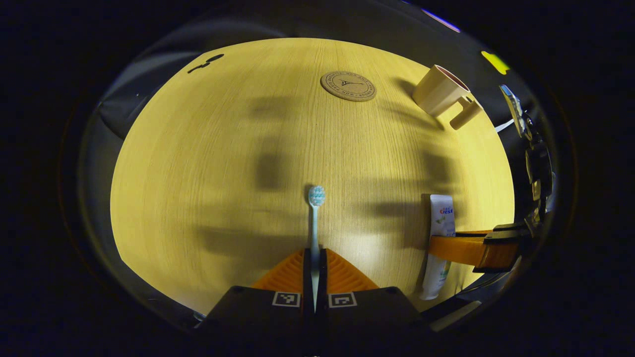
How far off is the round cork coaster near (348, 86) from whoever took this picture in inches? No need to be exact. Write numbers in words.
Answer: eight inches
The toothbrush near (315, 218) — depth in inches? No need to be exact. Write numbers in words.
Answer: six inches
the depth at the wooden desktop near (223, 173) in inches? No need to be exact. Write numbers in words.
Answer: six inches
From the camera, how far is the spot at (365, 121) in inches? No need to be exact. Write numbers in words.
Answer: eight inches
